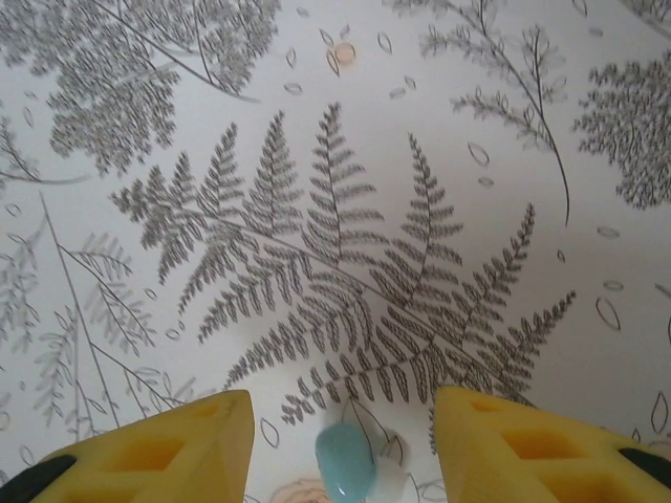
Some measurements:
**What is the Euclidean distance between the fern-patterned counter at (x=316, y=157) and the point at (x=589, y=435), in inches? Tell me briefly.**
I'd say 4.2 inches.

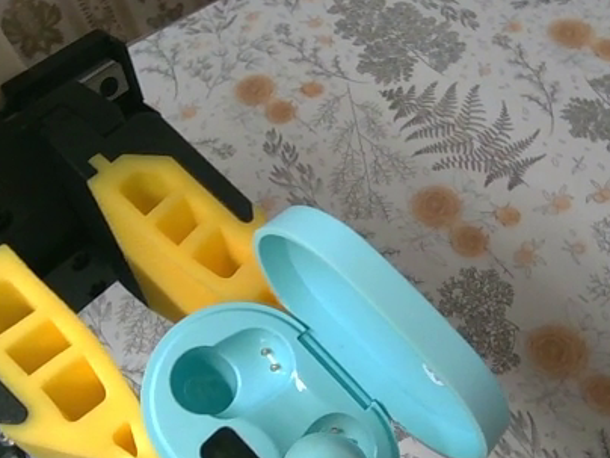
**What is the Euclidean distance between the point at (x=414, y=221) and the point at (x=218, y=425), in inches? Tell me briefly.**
I'd say 15.1 inches.

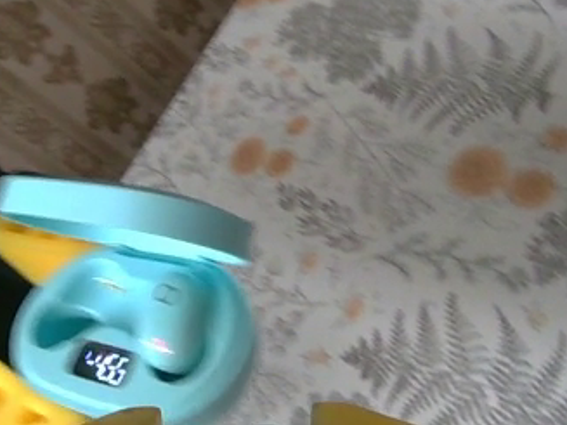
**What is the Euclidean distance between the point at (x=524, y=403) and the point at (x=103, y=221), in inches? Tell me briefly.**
I'd say 13.7 inches.

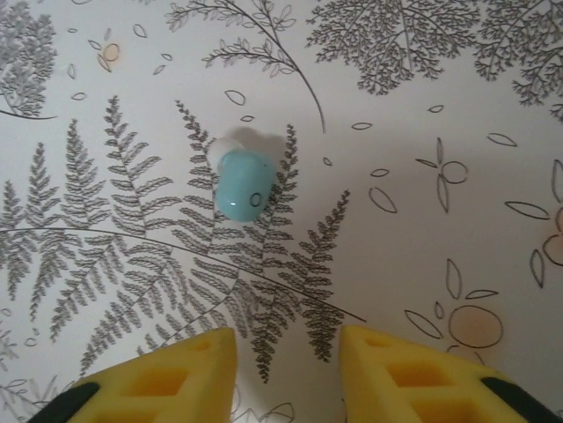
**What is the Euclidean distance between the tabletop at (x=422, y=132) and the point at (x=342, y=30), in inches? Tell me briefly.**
I'd say 1.7 inches.

